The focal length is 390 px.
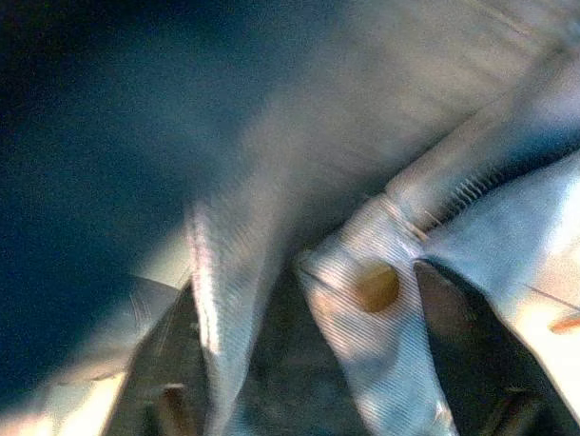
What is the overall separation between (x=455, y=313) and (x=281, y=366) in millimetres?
49

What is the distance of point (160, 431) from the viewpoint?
6.9 centimetres

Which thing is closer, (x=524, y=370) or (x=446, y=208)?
(x=524, y=370)

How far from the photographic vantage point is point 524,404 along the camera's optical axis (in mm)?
66

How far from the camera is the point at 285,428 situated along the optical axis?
11.0 cm

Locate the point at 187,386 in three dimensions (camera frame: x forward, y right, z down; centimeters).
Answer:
(6.9, -1.9, 3.1)

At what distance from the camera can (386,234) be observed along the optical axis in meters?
0.10

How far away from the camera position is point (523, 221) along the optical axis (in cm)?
11.6

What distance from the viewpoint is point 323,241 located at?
10.9 centimetres

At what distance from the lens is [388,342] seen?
0.10 m

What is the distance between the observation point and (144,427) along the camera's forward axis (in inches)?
2.52

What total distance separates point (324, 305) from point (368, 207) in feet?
0.10

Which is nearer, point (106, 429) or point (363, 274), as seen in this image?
point (106, 429)

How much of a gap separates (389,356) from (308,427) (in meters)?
0.03

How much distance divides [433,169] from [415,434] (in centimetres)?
7.4

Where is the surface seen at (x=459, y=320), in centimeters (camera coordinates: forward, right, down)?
(8.5, 3.8, 2.3)

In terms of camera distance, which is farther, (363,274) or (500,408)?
(363,274)

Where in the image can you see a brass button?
(377, 287)
